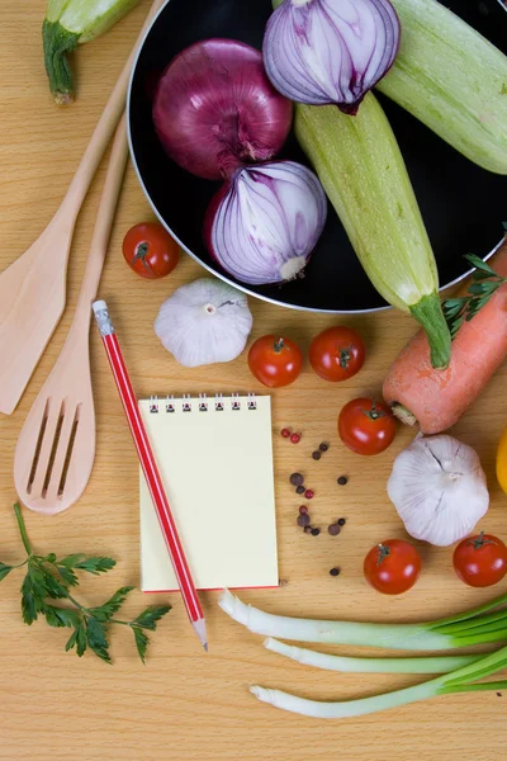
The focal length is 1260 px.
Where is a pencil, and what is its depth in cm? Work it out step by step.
Position in the image: (151, 471)
Edges: (98, 301), (207, 648)
Apparent size = √((207 − 98)² + (648 − 301)²) = 364 px
True size ≈ 19.2 cm
Depth = focal length × true size ÷ apparent size = 1260 × 19.2 ÷ 364 = 66.5 cm
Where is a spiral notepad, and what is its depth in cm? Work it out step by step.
Position in the image: (213, 491)
Edges: (203, 395), (216, 587)
Apparent size = √((216 − 203)² + (587 − 395)²) = 192 px
True size ≈ 10.4 cm
Depth = focal length × true size ÷ apparent size = 1260 × 10.4 ÷ 192 = 68.2 cm
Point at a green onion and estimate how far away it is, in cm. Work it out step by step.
Position in the image: (368, 662)
Edges: (264, 644), (477, 660)
Apparent size = √((477 − 264)² + (660 − 644)²) = 214 px
True size ≈ 11.4 cm
Depth = focal length × true size ÷ apparent size = 1260 × 11.4 ÷ 214 = 67.1 cm
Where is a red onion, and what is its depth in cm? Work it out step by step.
Position in the image: (219, 109)
Edges: (188, 47), (247, 162)
Apparent size = √((247 − 188)² + (162 − 47)²) = 129 px
True size ≈ 6.1 cm
Depth = focal length × true size ÷ apparent size = 1260 × 6.1 ÷ 129 = 59.6 cm
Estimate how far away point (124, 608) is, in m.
0.679
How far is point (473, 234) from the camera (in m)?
0.639
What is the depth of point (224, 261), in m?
0.624
